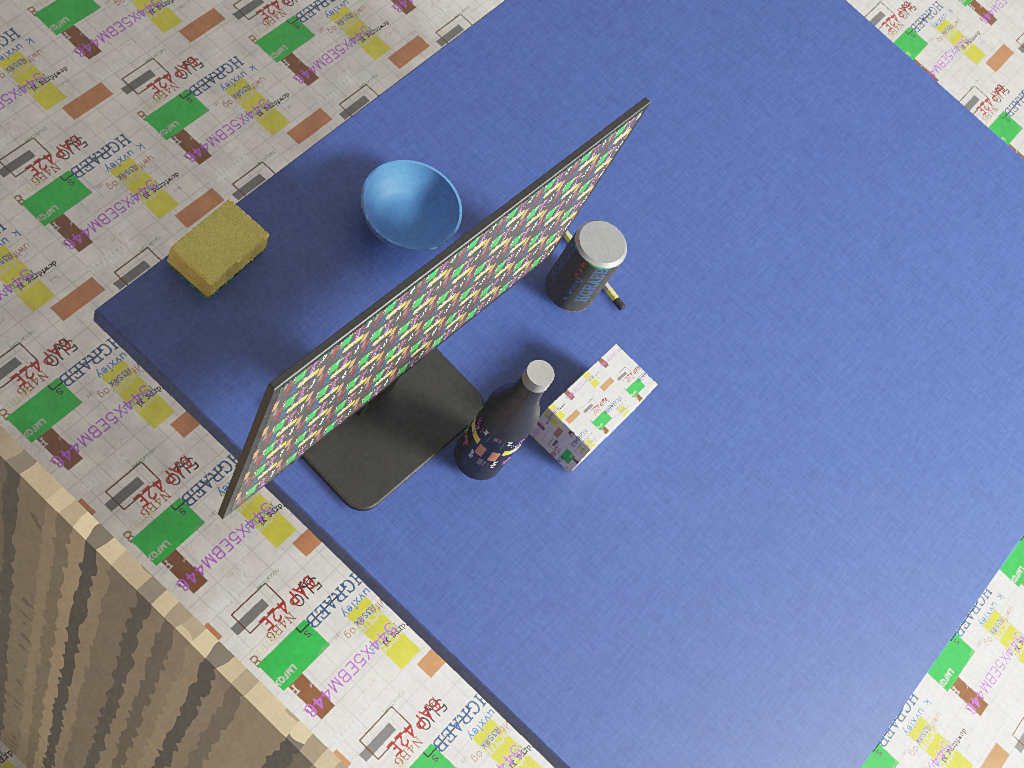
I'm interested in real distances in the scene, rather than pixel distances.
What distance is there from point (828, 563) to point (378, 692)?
39.02 inches

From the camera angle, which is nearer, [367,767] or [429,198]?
[429,198]

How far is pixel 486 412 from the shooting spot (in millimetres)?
1676

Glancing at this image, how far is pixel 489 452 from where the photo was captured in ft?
5.635

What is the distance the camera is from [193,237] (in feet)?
5.786

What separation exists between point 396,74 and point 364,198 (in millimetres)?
1358

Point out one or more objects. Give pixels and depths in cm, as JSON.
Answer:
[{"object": "sponge", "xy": [217, 249], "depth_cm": 176.6}, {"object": "bottle", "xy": [503, 423], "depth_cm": 166.0}]

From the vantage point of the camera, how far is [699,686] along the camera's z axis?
69.31 inches

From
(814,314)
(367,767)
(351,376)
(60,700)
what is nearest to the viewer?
(351,376)

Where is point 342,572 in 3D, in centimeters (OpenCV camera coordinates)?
(-29.4, 32.7, 267.0)

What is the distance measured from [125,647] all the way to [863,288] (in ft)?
3.575

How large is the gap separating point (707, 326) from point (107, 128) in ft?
4.694

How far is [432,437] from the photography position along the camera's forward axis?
178.0 cm

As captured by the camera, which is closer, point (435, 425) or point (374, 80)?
point (435, 425)

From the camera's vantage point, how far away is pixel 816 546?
188.7 centimetres

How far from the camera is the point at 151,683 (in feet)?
5.165

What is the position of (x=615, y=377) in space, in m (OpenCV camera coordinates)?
(0.122, -0.008, 1.813)

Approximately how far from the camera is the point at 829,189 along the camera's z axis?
2.139 metres
